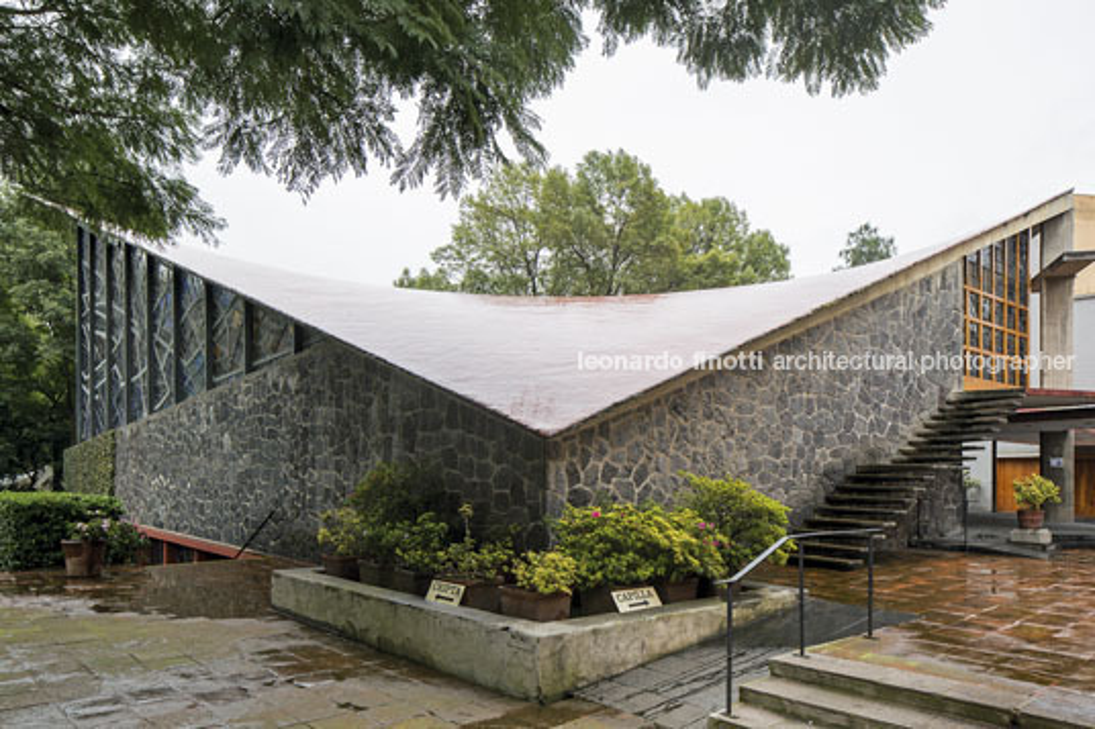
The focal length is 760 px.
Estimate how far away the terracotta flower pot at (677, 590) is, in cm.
563.3
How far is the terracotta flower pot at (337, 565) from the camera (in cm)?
700.4
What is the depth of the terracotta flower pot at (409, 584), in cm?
610.4
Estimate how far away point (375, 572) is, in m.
6.518
